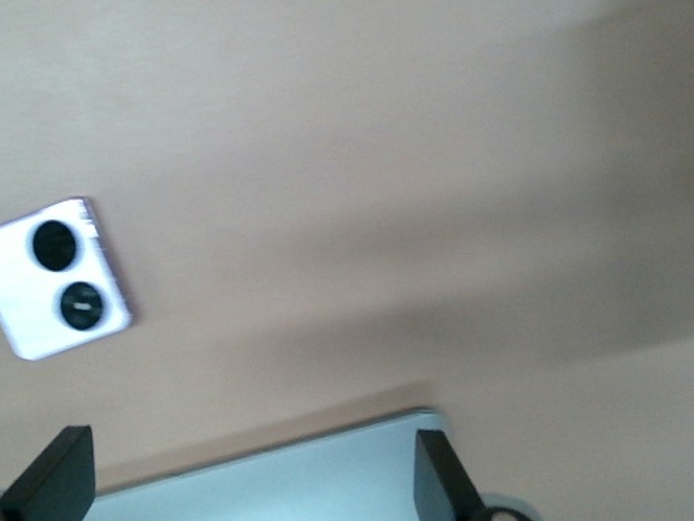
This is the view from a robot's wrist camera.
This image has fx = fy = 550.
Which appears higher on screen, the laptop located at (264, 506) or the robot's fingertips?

the robot's fingertips

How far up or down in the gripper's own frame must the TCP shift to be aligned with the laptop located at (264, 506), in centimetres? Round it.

14 down

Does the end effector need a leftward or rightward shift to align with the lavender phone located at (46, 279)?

left

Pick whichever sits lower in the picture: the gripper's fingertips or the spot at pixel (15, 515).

the spot at pixel (15, 515)

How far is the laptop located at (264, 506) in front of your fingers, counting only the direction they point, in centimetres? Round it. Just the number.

19

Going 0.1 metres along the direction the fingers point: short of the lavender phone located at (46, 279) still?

yes

